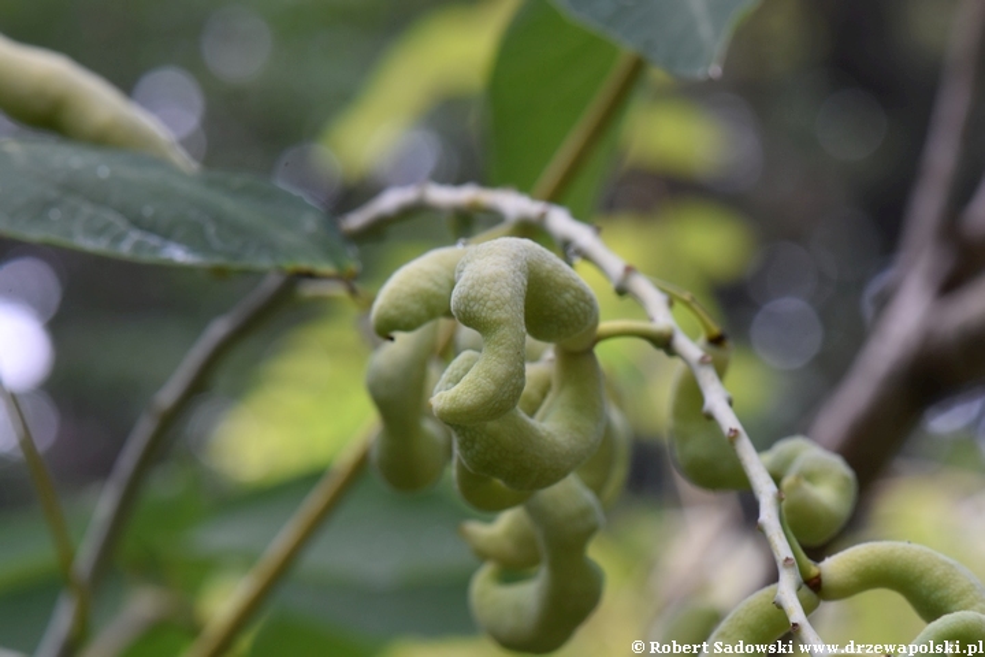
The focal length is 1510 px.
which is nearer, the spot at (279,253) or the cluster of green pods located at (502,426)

The cluster of green pods located at (502,426)

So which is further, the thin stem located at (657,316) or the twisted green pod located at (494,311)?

The thin stem

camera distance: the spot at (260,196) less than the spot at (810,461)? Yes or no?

No

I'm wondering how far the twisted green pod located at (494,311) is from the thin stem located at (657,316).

Approximately 8.1 cm

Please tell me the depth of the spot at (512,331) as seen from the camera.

Approximately 39.9 cm

